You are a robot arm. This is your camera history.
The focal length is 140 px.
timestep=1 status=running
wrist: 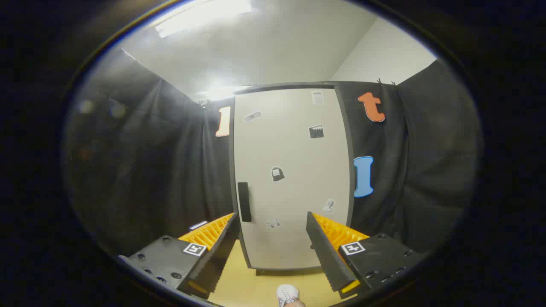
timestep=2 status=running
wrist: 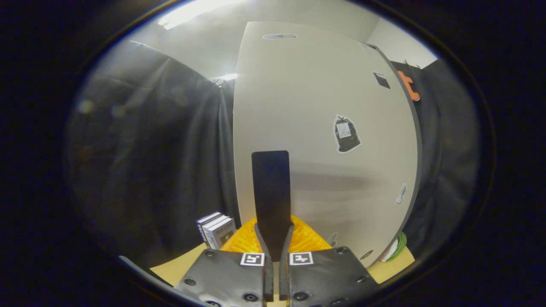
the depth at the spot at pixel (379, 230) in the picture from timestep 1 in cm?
Depth: 75 centimetres.
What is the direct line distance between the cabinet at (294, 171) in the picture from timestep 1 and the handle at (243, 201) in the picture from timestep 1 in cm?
Best guess: 18 centimetres.
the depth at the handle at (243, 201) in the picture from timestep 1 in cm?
39 centimetres or so.
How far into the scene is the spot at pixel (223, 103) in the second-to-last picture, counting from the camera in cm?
I'd say 110 centimetres.
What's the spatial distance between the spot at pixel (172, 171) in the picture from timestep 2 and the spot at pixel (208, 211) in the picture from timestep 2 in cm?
That's roughly 38 centimetres.
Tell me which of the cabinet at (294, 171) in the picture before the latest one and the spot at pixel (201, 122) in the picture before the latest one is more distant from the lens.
The spot at pixel (201, 122) in the picture before the latest one is further away.
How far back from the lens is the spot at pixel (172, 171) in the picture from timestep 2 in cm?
The camera is 60 centimetres from the spot at pixel (172, 171) in the picture from timestep 2.
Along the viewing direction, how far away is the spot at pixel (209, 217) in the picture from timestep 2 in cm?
54 centimetres from the camera.
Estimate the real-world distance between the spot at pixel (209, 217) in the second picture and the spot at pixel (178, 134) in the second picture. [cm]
That's roughly 54 centimetres.
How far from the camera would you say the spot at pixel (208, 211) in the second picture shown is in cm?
Roughly 77 centimetres from the viewpoint.
